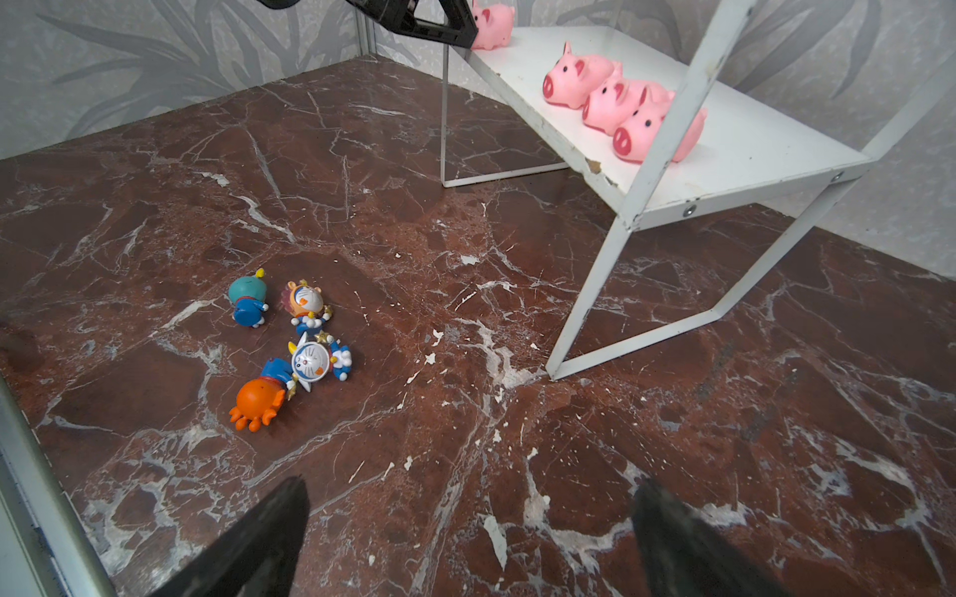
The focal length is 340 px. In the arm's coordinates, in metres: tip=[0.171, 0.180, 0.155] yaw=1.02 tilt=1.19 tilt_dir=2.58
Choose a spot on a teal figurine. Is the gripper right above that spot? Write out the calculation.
Teal figurine: at (247, 291)
Spot straight below the gripper: (450, 560)
Error right in the picture ~ -0.182 m
Error up in the picture ~ 0.177 m
Picture right, in the arm's axes = (cos(yaw), sin(yaw)) = (cos(1.02), sin(1.02)) = (0.523, 0.852)
Picture up, in the arm's axes = (-sin(yaw), cos(yaw)) = (-0.852, 0.523)
Move = error right * picture right + error up * picture up = -0.182 * (0.523, 0.852) + 0.177 * (-0.852, 0.523) = (-0.246, -0.062) m
Target = tip + move = (0.171, 0.180) + (-0.246, -0.062) = (-0.075, 0.118) m
Distance to move = sqrt((-0.246)**2 + (-0.062)**2) = 0.254 m
Lined up (within 0.02 m)? 0.254 >= 0.02, so no
